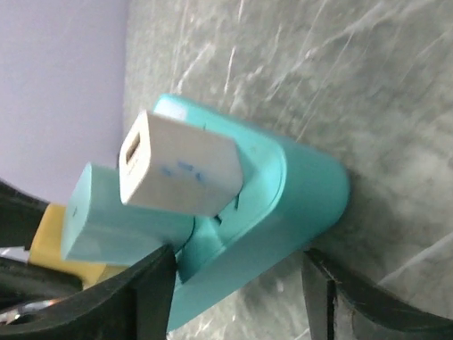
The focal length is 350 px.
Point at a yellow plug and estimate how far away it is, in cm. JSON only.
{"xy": [45, 249], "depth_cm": 15.5}
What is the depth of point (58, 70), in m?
0.632
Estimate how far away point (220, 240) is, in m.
0.127
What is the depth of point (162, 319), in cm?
12.6
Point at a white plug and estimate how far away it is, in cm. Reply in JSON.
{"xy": [179, 167], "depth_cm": 10.8}
